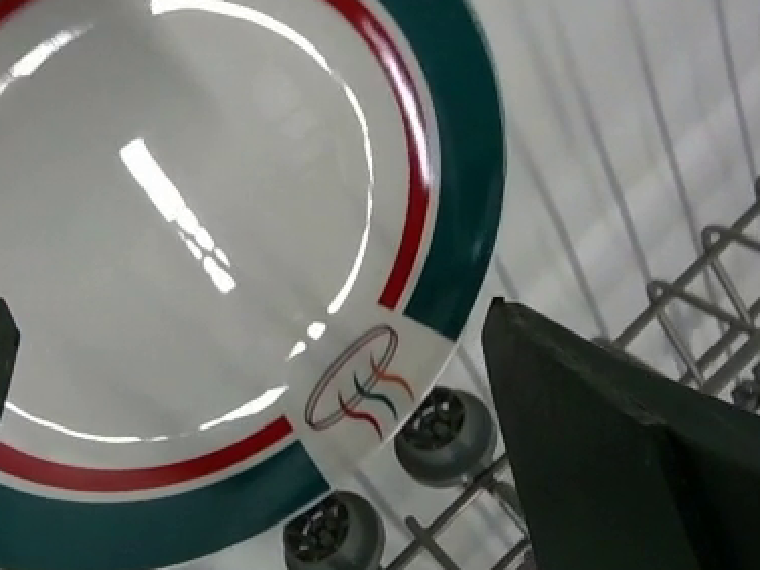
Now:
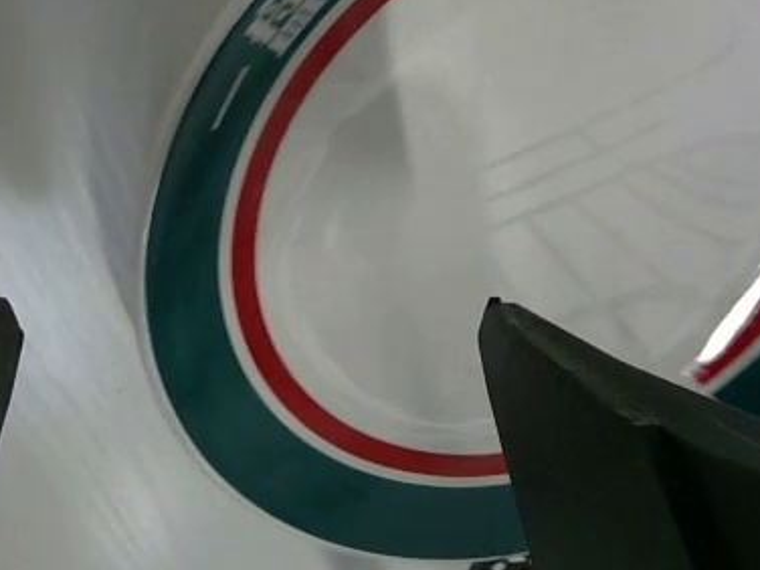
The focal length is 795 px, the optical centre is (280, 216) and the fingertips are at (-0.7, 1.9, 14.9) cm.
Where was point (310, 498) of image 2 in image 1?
[119, 544]
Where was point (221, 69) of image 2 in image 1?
out of view
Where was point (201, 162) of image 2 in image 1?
out of view
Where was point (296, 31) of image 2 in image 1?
out of view
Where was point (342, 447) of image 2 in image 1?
[119, 490]
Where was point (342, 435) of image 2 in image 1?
[113, 480]
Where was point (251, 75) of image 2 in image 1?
out of view
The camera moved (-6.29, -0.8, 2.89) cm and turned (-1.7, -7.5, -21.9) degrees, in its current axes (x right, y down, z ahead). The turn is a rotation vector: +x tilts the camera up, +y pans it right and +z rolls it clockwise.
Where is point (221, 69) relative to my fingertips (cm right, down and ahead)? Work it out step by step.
In image 1: out of view, so can't triangulate
Depth ≈ 13.8 cm
Right of the camera = (x − centre x) × depth / focal length = (221 − 280) × 13.8 / 795 = -1.0 cm
Down from the camera = (y − centre y) × depth / focal length = (69 − 216) × 13.8 / 795 = -2.6 cm
Offset = (right, down, depth) − fingertips = (-1.0, -2.6, 13.8) − (-0.7, 1.9, 14.9) = (-0.3, -4.5, -1.1) cm
Between the fingers? no
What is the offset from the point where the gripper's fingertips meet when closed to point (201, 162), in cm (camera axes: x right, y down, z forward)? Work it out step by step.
In image 1: out of view, so can't triangulate
Depth ≈ 15.1 cm
Right of the camera = (x − centre x) × depth / focal length = (201 − 280) × 15.1 / 795 = -1.5 cm
Down from the camera = (y − centre y) × depth / focal length = (162 − 216) × 15.1 / 795 = -1.0 cm
Offset = (right, down, depth) − fingertips = (-1.5, -1.0, 15.1) − (-0.7, 1.9, 14.9) = (-0.8, -2.9, 0.2) cm
Between the fingers? no
